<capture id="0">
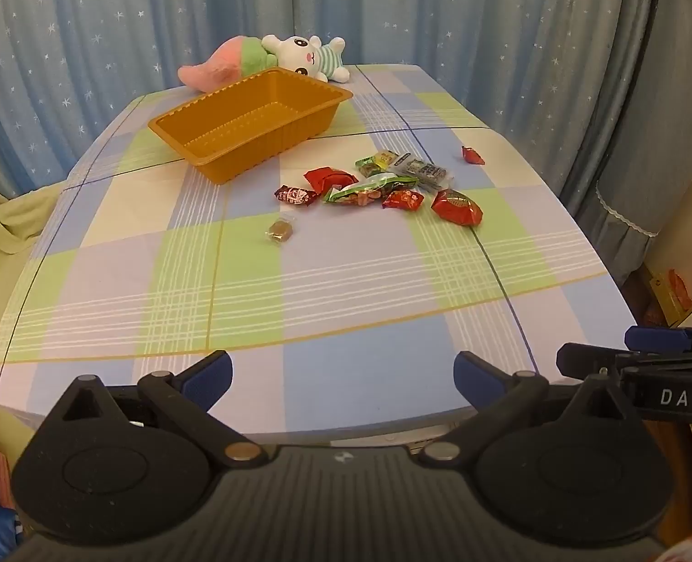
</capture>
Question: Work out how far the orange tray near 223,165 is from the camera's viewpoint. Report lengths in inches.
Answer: 16.0 inches

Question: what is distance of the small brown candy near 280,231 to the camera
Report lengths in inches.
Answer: 14.3 inches

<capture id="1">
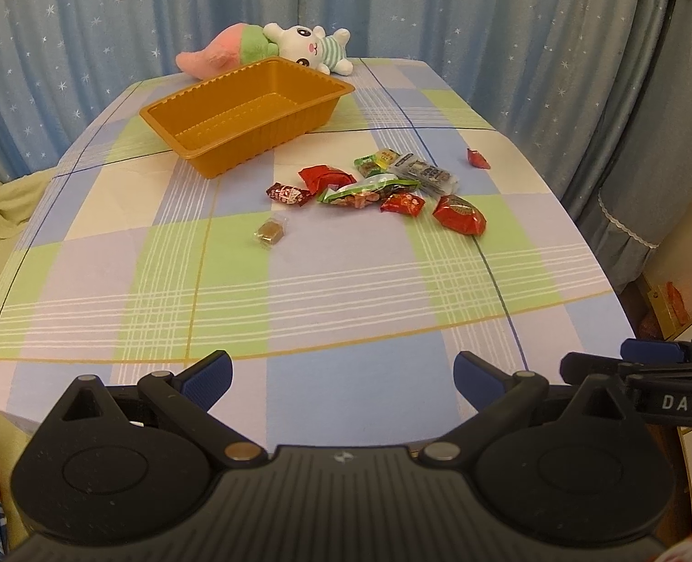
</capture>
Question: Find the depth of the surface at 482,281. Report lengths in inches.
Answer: 12.7 inches

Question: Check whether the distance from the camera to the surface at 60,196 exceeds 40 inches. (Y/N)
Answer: N

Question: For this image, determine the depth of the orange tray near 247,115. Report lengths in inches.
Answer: 19.9 inches

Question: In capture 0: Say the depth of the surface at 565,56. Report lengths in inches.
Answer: 33.4 inches

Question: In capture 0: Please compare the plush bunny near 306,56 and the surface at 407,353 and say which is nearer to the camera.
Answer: the surface at 407,353

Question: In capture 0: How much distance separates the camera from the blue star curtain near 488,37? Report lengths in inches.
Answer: 30.8 inches

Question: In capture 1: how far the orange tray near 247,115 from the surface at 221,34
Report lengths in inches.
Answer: 9.7 inches

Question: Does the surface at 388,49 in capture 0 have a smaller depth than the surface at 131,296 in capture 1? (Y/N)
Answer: N

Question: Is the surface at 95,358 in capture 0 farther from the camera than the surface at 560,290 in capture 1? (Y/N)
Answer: N

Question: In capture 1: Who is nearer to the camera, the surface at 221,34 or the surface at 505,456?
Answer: the surface at 505,456

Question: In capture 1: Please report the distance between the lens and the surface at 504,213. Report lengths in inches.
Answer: 15.3 inches

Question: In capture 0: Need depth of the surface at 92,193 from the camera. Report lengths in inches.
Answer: 17.4 inches

